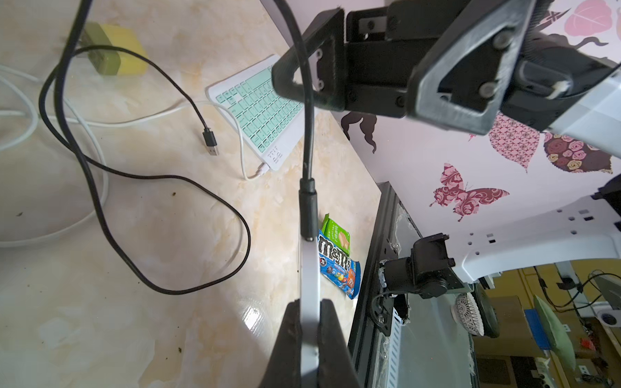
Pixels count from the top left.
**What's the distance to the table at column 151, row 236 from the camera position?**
219 mm

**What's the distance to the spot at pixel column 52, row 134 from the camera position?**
189 mm

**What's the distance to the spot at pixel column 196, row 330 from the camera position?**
223 mm

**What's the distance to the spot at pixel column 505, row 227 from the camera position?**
356 mm

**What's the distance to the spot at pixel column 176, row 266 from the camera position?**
226 mm

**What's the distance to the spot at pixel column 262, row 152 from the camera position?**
366 mm

